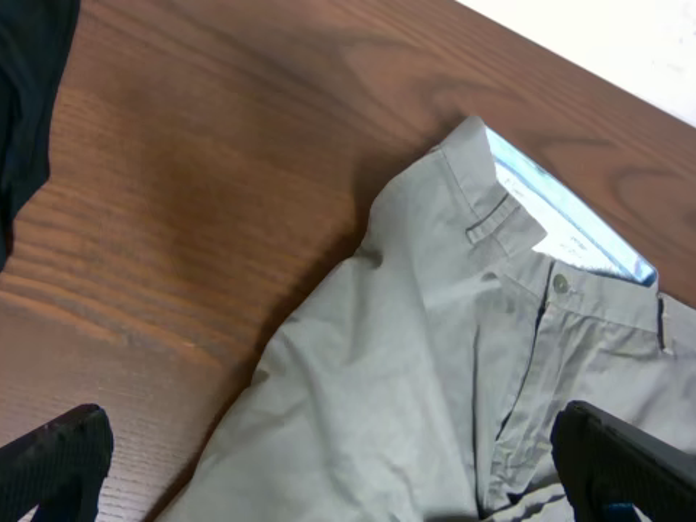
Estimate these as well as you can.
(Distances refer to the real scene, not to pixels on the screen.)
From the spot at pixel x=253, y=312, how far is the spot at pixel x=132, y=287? 75 millimeters.
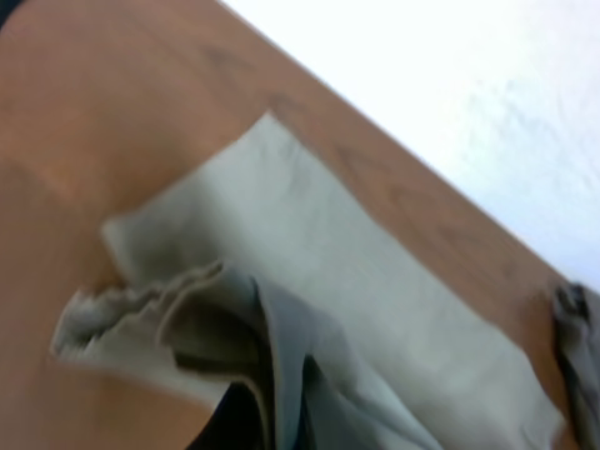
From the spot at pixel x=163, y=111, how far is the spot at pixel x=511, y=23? 390 millimeters.
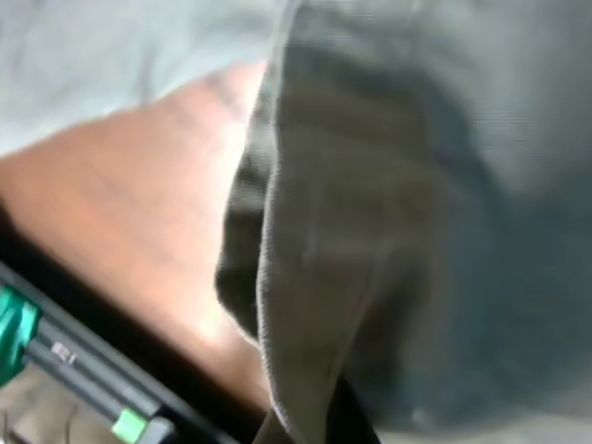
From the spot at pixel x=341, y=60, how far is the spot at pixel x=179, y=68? 68 millimeters.
